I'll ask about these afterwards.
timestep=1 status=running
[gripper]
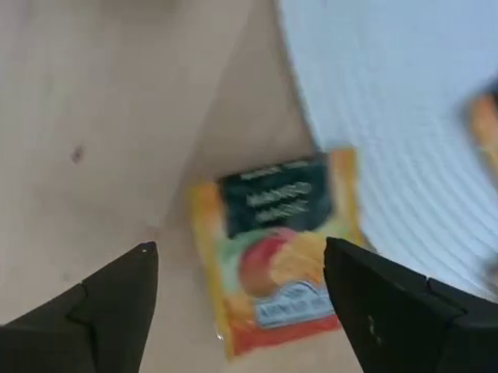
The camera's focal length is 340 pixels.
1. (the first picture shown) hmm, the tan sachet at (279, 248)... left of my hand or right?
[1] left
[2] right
[2]
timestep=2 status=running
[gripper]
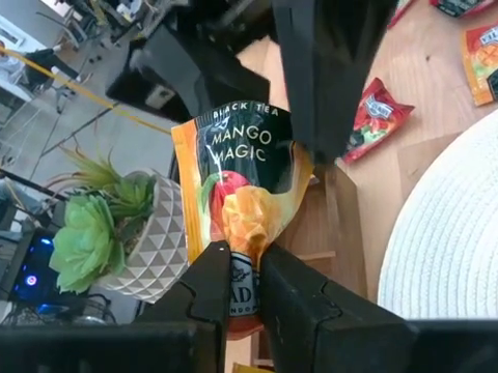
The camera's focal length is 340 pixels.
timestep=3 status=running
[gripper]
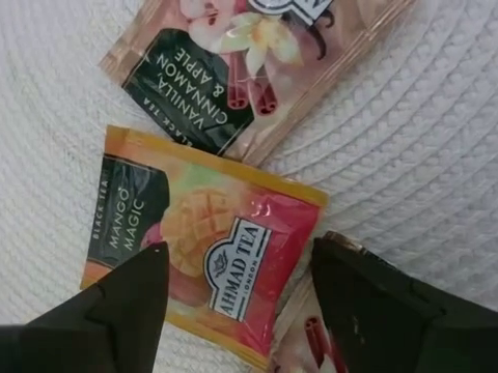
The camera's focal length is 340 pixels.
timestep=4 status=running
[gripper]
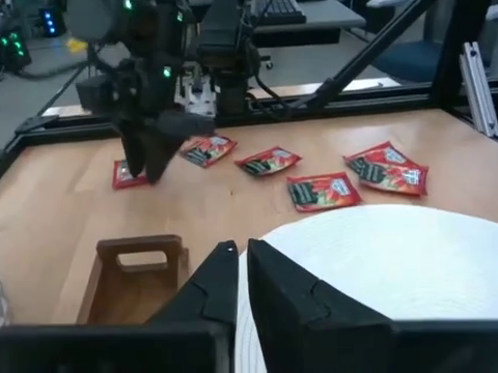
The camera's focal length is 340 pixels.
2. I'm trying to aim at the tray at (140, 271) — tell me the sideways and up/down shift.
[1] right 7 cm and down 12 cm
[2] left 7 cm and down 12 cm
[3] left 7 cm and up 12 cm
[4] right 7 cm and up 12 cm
[2]
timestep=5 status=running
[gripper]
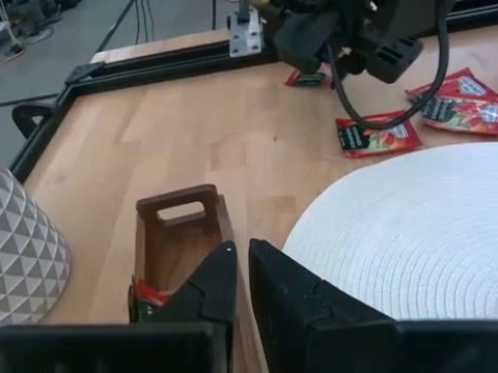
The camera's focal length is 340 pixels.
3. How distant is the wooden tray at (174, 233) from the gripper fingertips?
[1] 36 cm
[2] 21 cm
[2]
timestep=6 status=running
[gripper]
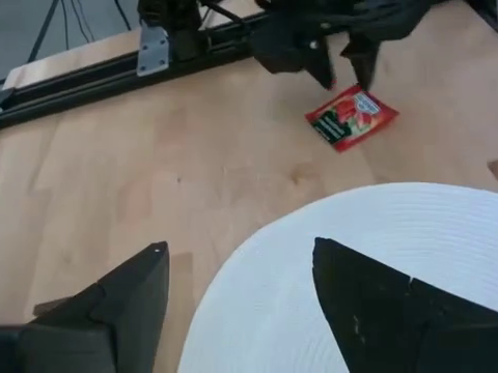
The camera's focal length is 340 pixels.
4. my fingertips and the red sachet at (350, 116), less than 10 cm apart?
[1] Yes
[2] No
[2]
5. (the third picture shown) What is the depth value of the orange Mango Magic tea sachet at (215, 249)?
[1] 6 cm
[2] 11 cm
[2]
